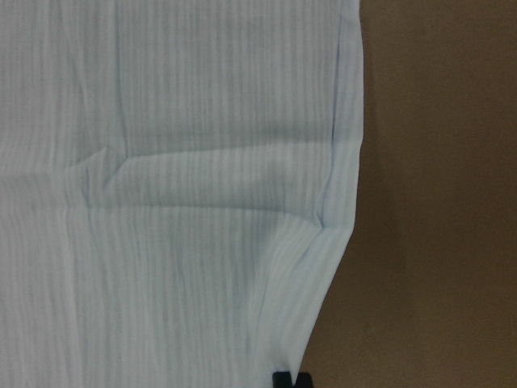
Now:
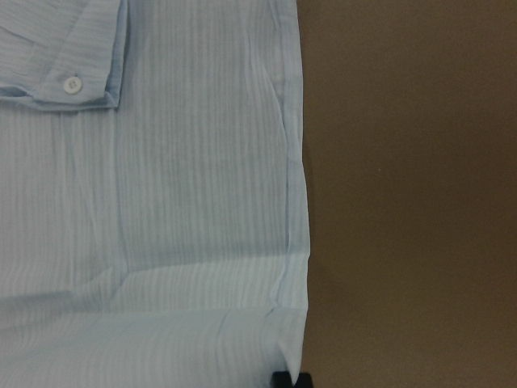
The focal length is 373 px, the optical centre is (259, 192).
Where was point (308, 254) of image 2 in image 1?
[360, 141]
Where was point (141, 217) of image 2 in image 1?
[147, 86]
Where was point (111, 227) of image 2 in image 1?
[106, 97]
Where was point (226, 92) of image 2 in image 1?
out of view
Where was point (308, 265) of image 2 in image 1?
[356, 156]
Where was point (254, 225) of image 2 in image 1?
[292, 103]
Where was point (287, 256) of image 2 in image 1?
[333, 143]
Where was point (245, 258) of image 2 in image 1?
[279, 144]
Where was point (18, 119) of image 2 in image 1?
out of view
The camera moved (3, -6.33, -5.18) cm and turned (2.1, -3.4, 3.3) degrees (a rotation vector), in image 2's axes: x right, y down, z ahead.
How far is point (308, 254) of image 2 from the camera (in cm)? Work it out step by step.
In image 1: (360, 141)
Lens distortion: small
Corrected for the turn = (360, 141) rotated by (-2.1, 3.4, -3.3) degrees = (381, 148)
Disparity in y = 148 - 254 = -106 px
Pixels from centre = 148 - 192 = -44 px
Depth = (focal length × move down - pixels from centre × move ahead) / disparity = (373 × (-6.33) - (-44) × (-5.18)) / (-106) = (-2361.09 - 227.92) / (-106) = -2589.01 / (-106) = 24.4 cm
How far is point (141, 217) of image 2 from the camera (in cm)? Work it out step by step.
In image 1: (147, 86)
Lens distortion: small
Corrected for the turn = (147, 86) rotated by (-2.1, 3.4, -3.3) degrees = (166, 108)
Disparity in y = 108 - 217 = -109 px
Pixels from centre = 108 - 192 = -84 px
Depth = (focal length × move down - pixels from centre × move ahead) / disparity = (373 × (-6.33) - (-84) × (-5.18)) / (-109) = (-2361.09 - 435.12) / (-109) = -2796.21 / (-109) = 25.7 cm
